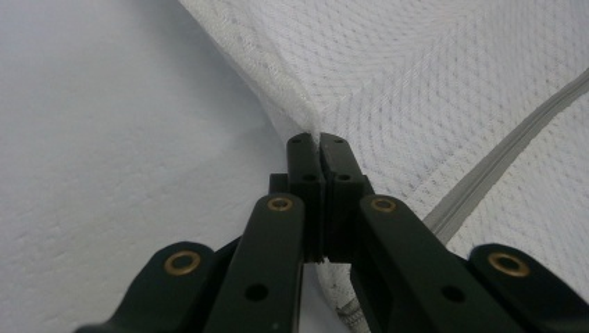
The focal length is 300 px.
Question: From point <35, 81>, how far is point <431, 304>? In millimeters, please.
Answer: 136 millimeters

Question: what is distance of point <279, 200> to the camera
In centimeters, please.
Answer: 7.7 centimeters

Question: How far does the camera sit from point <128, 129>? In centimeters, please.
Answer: 10.8 centimeters

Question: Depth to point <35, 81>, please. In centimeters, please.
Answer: 10.5 centimeters

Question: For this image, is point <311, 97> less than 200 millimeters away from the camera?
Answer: yes

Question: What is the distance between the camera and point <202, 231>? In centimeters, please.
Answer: 10.3 centimeters

